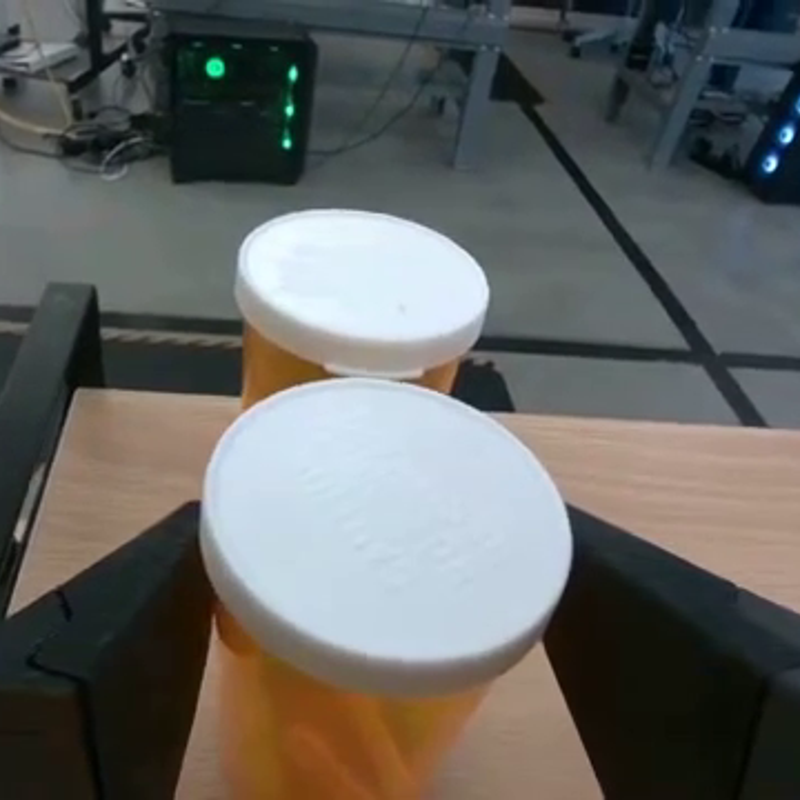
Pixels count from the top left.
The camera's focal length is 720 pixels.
The depth of the white cap at x=387, y=536 is 8.7 centimeters.
To fit around the white cap at x=387, y=536, the fingers should spread 4.4 centimeters.
